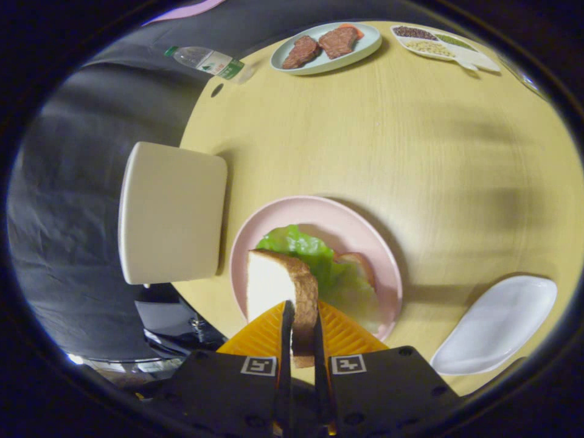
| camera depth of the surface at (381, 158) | 17.4cm |
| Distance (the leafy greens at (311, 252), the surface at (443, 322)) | 15.8cm |
